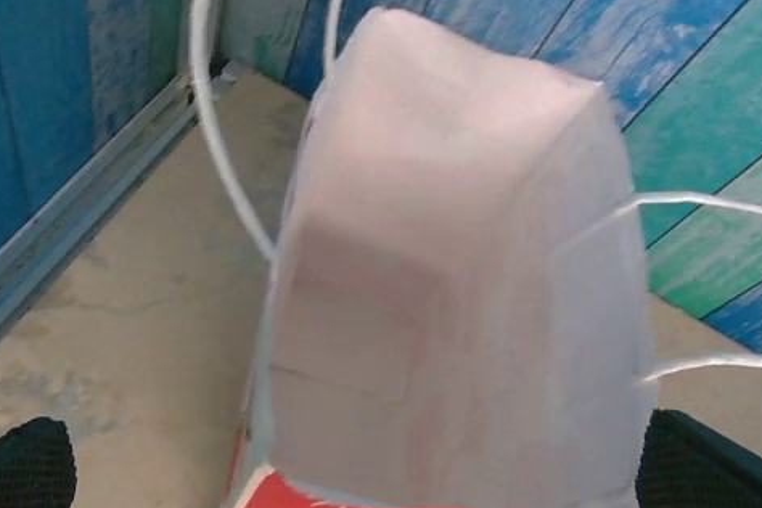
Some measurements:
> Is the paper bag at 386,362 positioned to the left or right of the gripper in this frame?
Right.
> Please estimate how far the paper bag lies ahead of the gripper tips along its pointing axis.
Around 0.312 meters.
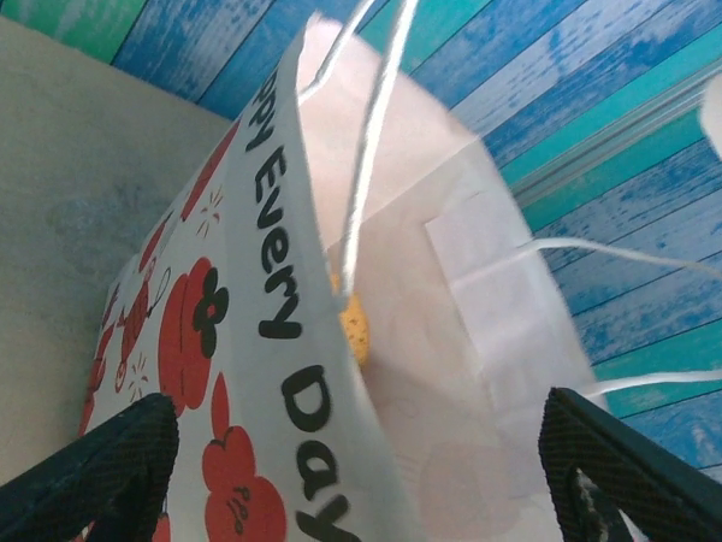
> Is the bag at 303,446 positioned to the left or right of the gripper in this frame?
Left.
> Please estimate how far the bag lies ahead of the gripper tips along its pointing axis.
Around 0.012 meters.
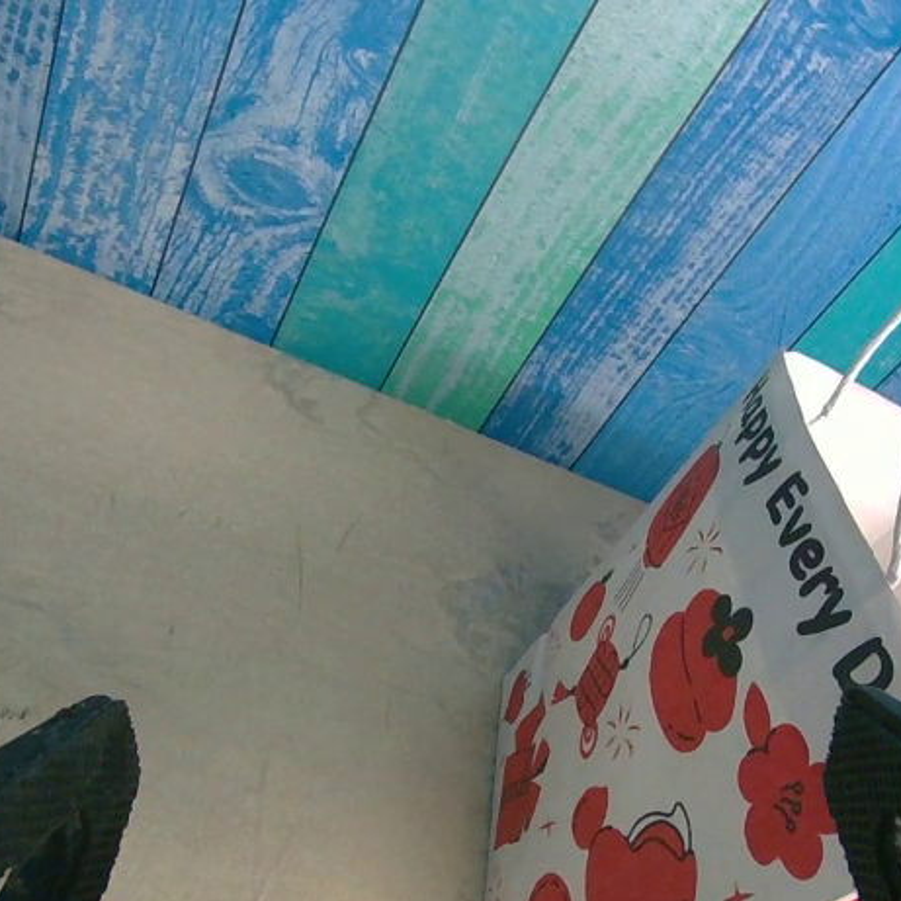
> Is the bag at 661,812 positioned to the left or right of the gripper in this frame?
Right.
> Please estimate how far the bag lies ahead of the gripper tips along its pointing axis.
Around 0.108 meters.
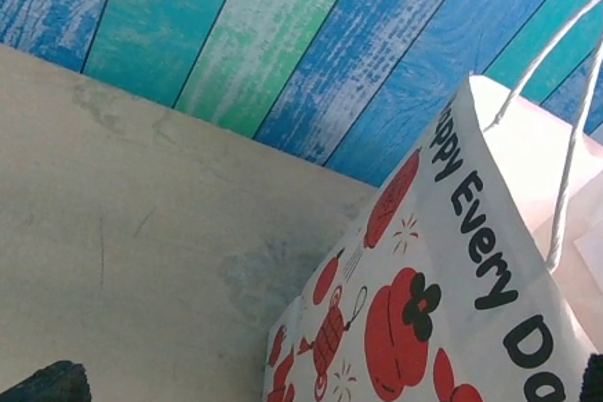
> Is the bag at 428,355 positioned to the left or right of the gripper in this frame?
Right.
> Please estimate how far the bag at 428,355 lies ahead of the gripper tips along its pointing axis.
Around 0.094 meters.
